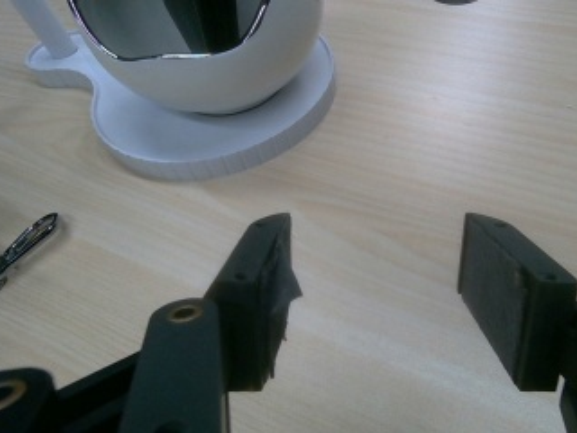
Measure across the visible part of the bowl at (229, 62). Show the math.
True span: about 10.6 cm
Opposite edges: (96, 56), (307, 56)
Apparent span = 307 - 96 = 211 px
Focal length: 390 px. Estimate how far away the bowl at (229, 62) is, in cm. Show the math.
Distance = focal length * true span / apparent span = 390 * 10.6 / 211 = 19.6 cm
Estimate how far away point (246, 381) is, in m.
0.074
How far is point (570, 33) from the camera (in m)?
0.280
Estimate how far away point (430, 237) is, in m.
0.189
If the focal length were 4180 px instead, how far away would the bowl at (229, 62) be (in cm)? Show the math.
Distance = focal length * true span / apparent span = 4180 * 10.6 / 211 = 210.0 cm
